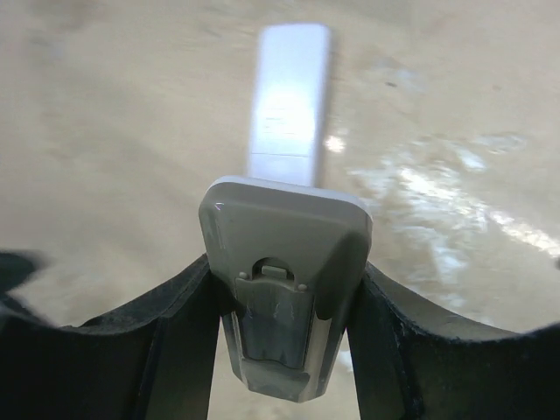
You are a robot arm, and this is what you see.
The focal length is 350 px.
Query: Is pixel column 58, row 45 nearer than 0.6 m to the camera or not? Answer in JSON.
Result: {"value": true}
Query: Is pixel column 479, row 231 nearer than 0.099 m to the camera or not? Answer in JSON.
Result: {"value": false}
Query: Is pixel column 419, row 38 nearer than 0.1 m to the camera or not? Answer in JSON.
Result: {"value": false}
